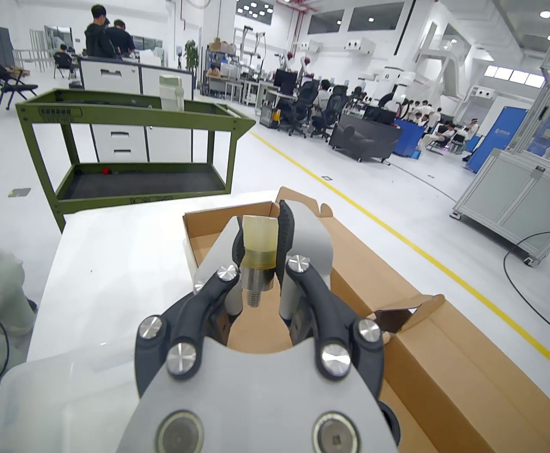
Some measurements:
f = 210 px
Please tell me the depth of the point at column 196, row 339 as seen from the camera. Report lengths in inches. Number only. 2.4
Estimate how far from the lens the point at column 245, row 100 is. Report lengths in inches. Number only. 229.1
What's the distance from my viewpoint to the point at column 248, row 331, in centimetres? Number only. 31.5
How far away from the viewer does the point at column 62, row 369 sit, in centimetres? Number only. 19.2
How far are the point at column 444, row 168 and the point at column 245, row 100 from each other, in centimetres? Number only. 540.6
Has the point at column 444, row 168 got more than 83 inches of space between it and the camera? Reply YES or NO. YES.
